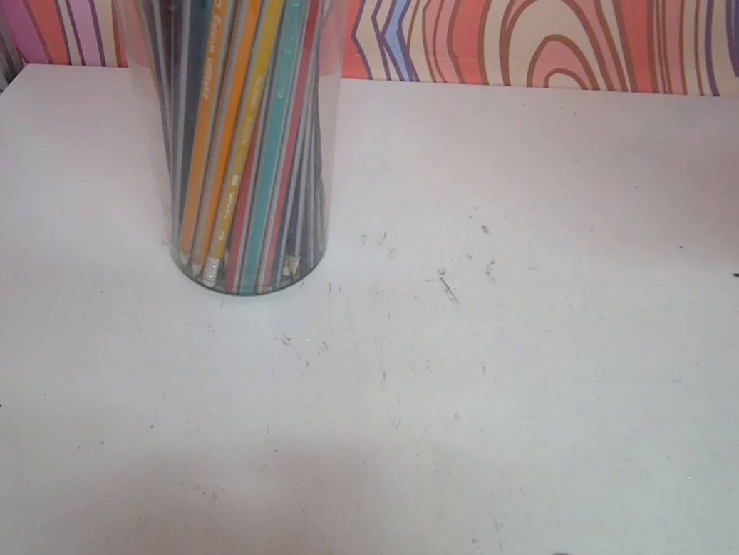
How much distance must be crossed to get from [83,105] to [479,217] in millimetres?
285

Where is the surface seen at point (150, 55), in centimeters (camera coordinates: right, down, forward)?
(-7.7, -7.2, 16.3)

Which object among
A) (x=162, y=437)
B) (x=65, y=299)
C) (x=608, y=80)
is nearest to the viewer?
(x=162, y=437)

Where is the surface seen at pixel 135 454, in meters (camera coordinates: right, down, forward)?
(-0.091, 0.064, 0.168)

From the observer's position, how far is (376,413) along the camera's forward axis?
0.197 metres

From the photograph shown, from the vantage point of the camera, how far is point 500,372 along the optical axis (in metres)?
0.220

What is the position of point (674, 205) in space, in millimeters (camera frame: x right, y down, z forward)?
(176, -38, 321)

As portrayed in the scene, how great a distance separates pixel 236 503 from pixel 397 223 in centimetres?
17.0

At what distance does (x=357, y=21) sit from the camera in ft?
1.325

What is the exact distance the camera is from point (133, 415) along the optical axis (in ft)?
0.587

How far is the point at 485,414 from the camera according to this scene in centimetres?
20.4

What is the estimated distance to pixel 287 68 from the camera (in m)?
0.171

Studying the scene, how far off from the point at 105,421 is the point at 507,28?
1.311ft

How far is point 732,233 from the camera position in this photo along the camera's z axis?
1.011 ft

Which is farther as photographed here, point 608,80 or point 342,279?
point 608,80

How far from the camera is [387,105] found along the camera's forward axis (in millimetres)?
370

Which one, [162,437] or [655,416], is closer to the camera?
[162,437]

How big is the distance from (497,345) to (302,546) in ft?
0.401

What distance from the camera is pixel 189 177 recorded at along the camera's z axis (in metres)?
0.191

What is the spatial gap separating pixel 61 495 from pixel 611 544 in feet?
0.647

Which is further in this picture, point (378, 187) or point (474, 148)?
point (474, 148)

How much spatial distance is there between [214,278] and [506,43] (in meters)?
0.324

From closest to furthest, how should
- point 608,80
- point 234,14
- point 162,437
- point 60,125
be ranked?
point 234,14
point 162,437
point 60,125
point 608,80
